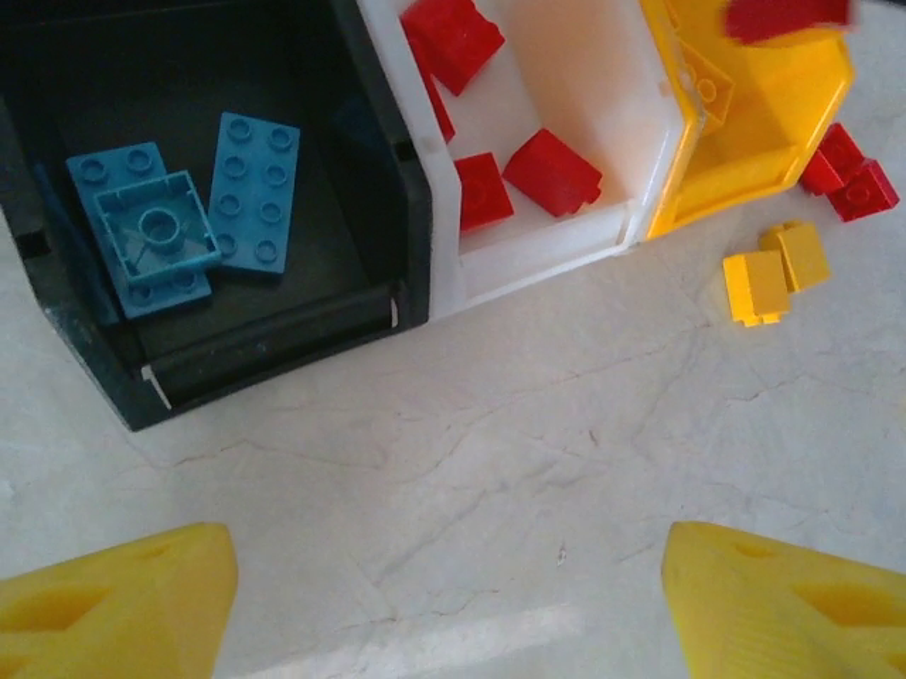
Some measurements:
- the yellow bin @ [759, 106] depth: 31 centimeters
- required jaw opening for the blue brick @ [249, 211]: 3 centimeters
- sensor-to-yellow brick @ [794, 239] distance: 34 centimeters
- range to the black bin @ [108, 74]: 23 centimeters
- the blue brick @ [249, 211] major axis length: 6 centimeters
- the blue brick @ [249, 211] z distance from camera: 22 centimeters
